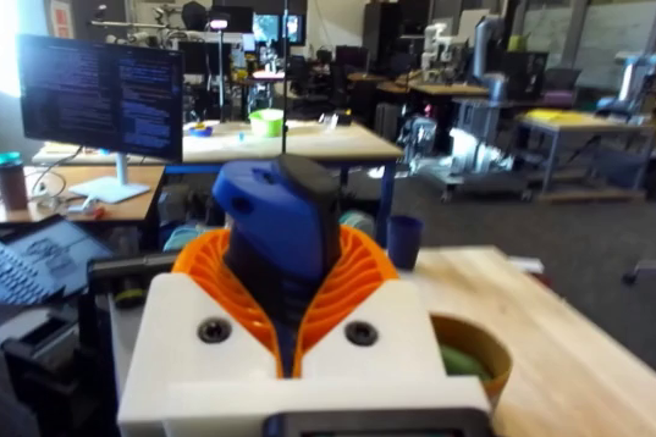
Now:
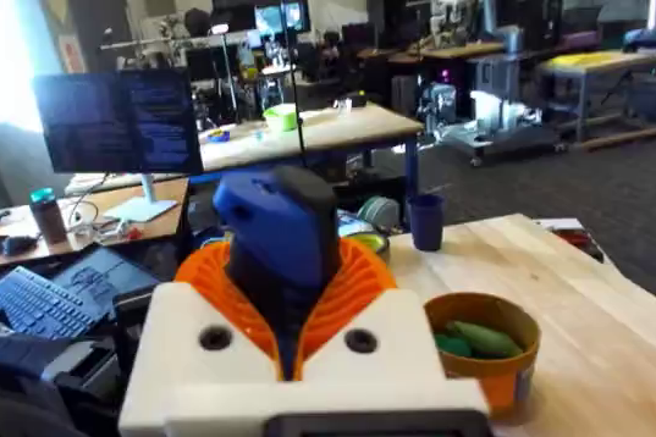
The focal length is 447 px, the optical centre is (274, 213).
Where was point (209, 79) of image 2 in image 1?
[198, 74]
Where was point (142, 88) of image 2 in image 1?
[132, 65]
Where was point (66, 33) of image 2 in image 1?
[59, 1]
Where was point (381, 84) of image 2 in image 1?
[366, 109]
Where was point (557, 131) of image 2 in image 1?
[525, 180]
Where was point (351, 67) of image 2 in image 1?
[339, 87]
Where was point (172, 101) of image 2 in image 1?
[162, 85]
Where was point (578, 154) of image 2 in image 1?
[541, 205]
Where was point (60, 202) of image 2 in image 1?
[26, 168]
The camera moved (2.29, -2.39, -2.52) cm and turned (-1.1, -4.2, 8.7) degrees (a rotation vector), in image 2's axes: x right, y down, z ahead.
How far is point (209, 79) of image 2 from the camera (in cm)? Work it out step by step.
In image 1: (198, 74)
Lens distortion: small
Without the rotation = (198, 74) rotated by (1.1, 4.2, -8.7) degrees = (210, 77)
Parallax in y = 77 - 79 = -2 px, too small to triangulate
Estimated depth ≈ 476.1 cm
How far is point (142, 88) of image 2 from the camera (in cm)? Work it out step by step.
In image 1: (132, 65)
Lens distortion: small
Without the rotation = (132, 65) rotated by (1.1, 4.2, -8.7) degrees = (146, 79)
Parallax in y = 79 - 88 = -9 px, too small to triangulate
Estimated depth ≈ 151.3 cm
